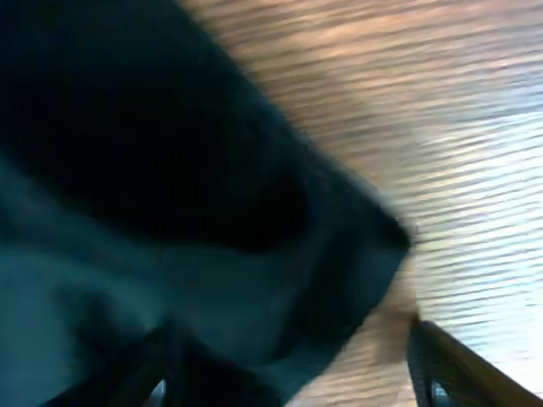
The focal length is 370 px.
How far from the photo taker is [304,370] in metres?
0.099

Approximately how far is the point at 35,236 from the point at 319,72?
8.4cm

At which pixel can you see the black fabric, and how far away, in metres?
(172,170), 0.093 metres

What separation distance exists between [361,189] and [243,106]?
0.035 meters

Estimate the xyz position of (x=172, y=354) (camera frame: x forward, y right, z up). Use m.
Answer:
(0.088, -0.023, -0.035)

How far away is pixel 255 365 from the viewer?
10.1 centimetres

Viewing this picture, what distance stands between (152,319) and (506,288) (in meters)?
0.094

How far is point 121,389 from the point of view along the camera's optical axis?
64 millimetres

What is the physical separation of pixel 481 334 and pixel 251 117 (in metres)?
0.082

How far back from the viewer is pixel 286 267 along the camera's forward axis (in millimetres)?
94

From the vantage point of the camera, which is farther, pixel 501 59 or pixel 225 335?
pixel 225 335

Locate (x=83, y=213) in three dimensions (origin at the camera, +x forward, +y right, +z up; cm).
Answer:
(9.8, -4.8, -0.2)

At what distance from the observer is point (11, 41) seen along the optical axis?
3.63 inches

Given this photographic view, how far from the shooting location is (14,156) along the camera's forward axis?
9.7 cm

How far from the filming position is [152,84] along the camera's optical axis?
0.295 feet

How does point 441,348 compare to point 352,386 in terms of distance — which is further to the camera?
point 352,386

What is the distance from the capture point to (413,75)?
82mm

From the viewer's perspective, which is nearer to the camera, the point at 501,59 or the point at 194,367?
the point at 501,59
